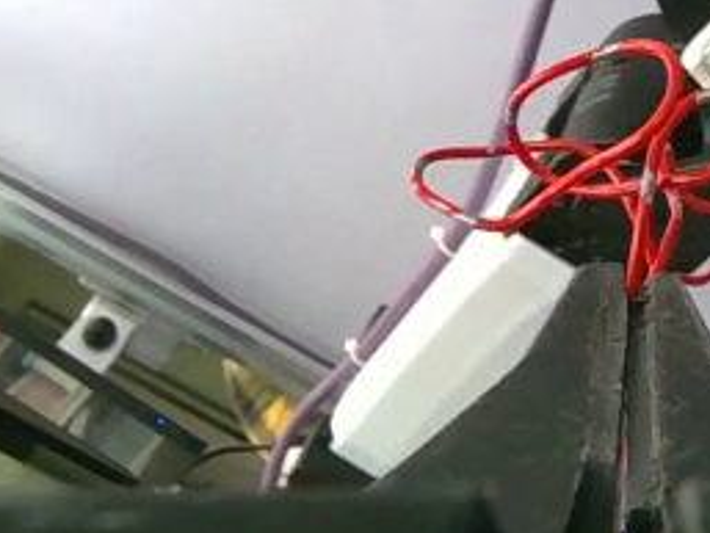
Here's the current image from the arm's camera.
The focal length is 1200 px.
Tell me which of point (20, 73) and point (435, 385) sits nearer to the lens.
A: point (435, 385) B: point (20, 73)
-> A
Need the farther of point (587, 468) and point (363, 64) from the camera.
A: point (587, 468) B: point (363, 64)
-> B
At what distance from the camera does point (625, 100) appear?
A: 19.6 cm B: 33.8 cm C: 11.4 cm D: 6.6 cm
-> B
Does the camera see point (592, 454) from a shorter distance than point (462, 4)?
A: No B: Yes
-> B
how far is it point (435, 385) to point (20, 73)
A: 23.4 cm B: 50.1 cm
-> B
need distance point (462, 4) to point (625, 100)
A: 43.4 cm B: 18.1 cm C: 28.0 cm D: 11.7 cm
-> A
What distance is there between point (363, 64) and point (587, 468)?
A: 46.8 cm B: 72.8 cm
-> B
